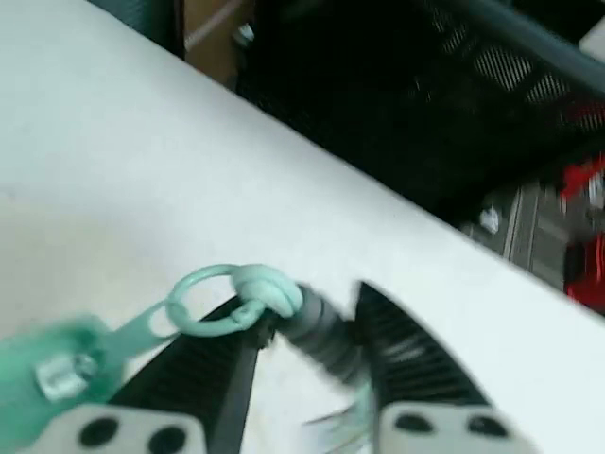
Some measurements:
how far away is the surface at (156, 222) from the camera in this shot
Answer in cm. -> That's 34.7 centimeters.
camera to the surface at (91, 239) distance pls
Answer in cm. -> Maybe 32.2 centimeters.
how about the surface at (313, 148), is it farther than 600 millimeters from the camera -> No.
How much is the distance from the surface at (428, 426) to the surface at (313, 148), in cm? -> Somewhere around 39.1 centimeters.
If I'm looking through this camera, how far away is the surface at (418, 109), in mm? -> 519 millimeters.
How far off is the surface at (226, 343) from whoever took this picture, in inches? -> Estimated at 4.1 inches.
